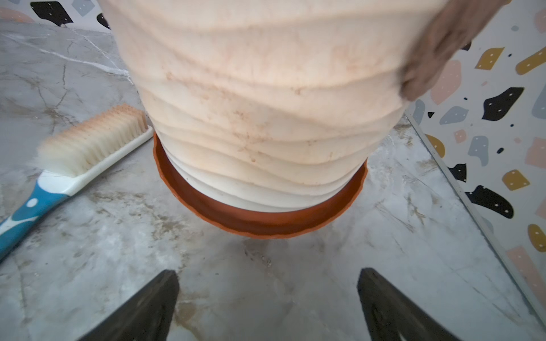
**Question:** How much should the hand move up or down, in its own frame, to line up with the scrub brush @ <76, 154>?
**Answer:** Up: 0.031 m.

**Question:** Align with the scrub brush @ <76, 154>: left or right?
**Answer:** Left.

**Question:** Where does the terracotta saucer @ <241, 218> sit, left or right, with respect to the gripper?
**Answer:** Left.

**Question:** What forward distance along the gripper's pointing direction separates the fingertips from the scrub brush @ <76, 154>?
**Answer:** Roughly 0.075 m.

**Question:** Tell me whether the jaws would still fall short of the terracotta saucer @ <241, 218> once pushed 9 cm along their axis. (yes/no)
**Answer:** No.

